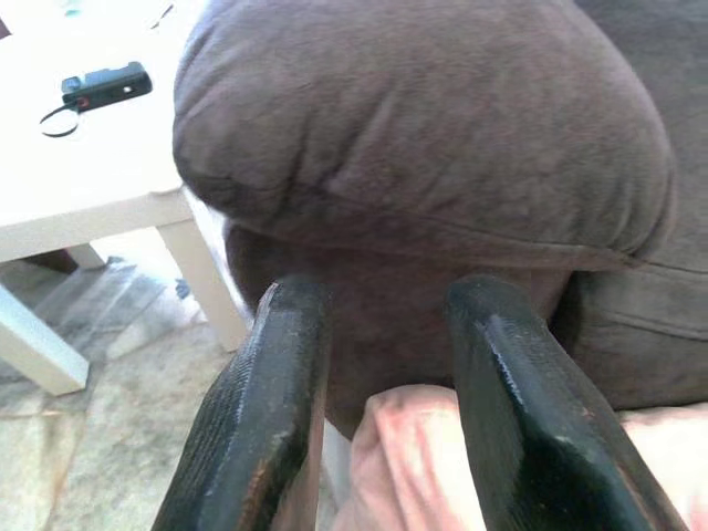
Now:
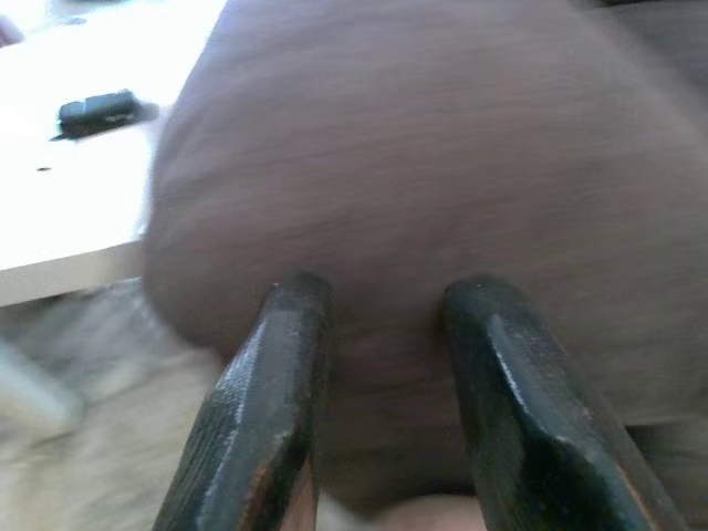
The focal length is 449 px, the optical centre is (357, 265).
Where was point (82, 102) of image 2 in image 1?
[88, 76]
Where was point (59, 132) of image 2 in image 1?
[63, 104]
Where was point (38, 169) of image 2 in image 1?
[50, 137]
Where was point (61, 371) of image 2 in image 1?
[73, 335]
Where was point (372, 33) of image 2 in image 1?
out of view
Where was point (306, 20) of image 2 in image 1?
out of view
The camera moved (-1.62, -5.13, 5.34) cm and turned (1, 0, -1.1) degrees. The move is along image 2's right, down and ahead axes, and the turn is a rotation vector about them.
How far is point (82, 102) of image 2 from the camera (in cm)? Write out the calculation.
Same point in image 1: (88, 76)
Lens distortion: small
With the camera's turn undone = (88, 76) rotated by (-1, 0, 1.1) degrees = (94, 80)
Disparity in y = 80 − 102 = -22 px
Pixels from centre = 80 − 265 = -185 px
Depth = (focal length × move down − pixels from centre × move ahead) ÷ disparity = (449 × (-5.13) − (-185) × 5.34) ÷ (-22) = (-2303.37 − (-987.9)) ÷ (-22) = -1315.47 ÷ (-22) = 59.8 cm
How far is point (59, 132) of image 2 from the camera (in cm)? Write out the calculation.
Same point in image 1: (63, 104)
Lens distortion: small
With the camera's turn undone = (63, 104) rotated by (-1, 0, 1.1) degrees = (68, 107)
Disparity in y = 107 − 132 = -25 px
Pixels from centre = 107 − 265 = -158 px
Depth = (focal length × move down − pixels from centre × move ahead) ÷ disparity = (449 × (-5.13) − (-158) × 5.34) ÷ (-25) = (-2303.37 − (-843.72)) ÷ (-25) = -1459.65 ÷ (-25) = 58.4 cm
